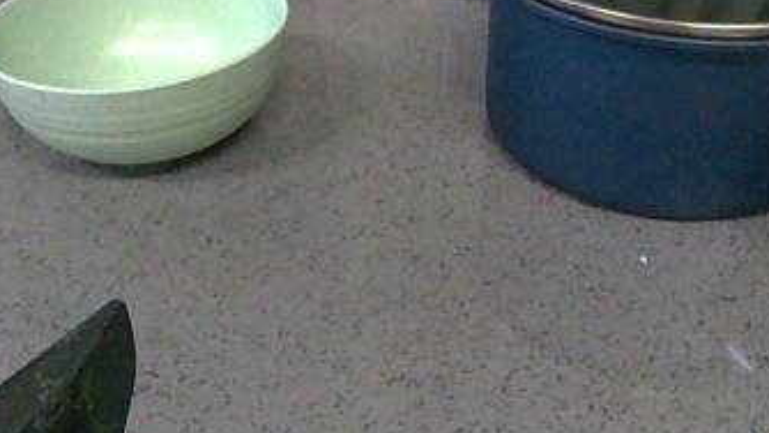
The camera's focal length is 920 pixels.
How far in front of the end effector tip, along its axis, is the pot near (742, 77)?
Still 8.6in.
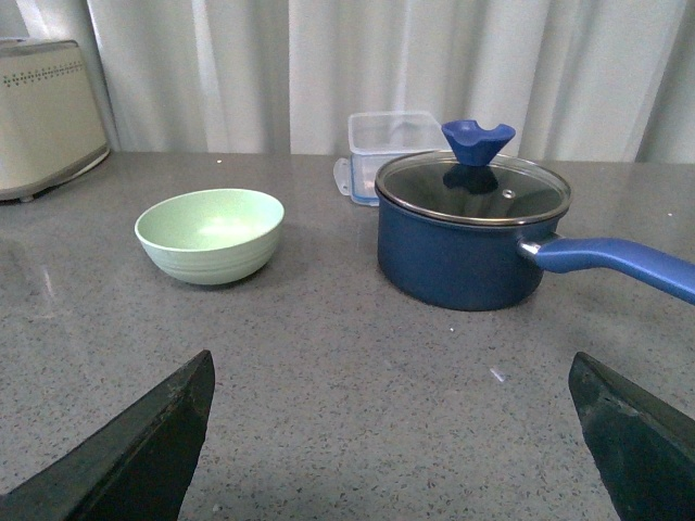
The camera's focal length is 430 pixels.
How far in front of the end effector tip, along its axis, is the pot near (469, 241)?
Still 8.7in.
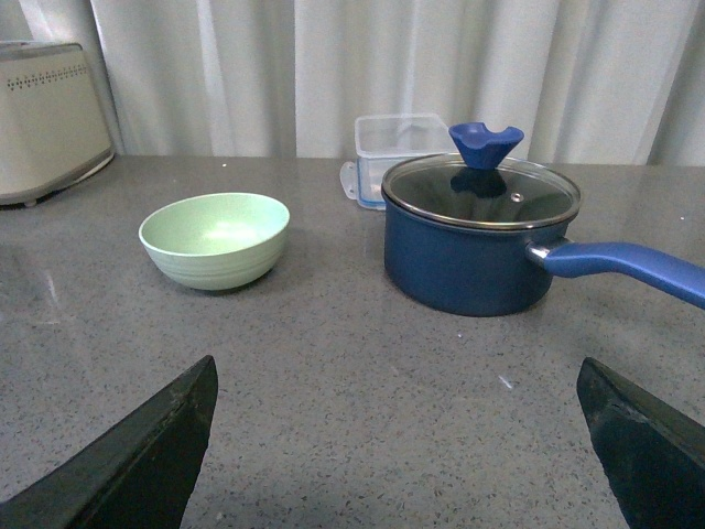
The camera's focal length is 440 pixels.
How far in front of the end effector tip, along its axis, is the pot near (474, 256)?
Still 8.7in.
